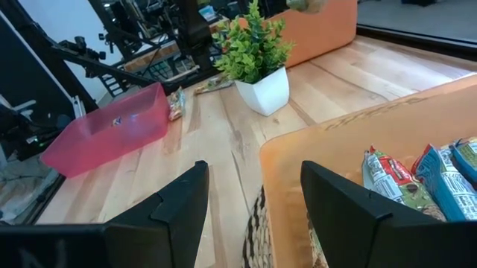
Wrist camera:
sideways offset of the pink bin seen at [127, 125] from fingertips: 226 millimeters to the left
end effector advance needed to reach the white pot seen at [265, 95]: 288 millimeters
the pink bin forward distance from tips along the gripper's axis: 350 millimeters
gripper lateral delta to the pale orange tray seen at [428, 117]: 161 millimeters to the right
approach-axis distance from the gripper tips to the pale orange tray: 111 millimeters
the white pot L/R of the gripper: right
